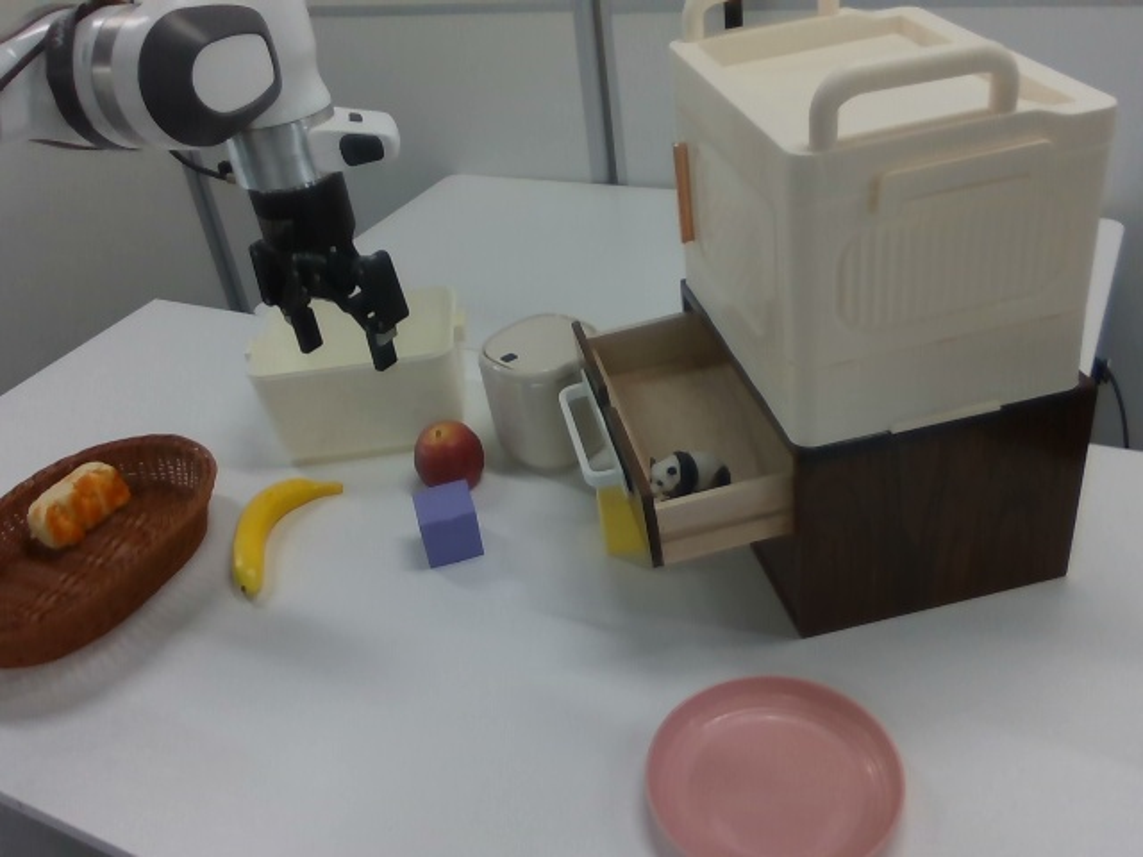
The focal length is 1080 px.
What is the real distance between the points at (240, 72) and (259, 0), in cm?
6.4
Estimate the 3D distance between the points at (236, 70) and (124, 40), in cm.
7.0
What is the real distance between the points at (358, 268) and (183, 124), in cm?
18.4
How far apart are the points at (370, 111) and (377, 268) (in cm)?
12.5
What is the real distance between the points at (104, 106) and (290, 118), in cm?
13.2
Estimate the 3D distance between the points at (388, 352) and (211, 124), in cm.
24.6
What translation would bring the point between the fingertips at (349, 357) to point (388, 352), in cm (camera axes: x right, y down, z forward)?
4.1, -0.2, -4.2
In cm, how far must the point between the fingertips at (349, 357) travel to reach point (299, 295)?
6.8
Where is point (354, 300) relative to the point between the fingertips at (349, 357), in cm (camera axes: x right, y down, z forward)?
1.7, -4.3, -6.2
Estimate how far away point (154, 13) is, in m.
0.696
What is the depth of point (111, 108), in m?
0.710
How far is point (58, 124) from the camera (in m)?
0.747
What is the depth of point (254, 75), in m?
0.735
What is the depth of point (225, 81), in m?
0.717
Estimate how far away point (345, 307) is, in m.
0.882
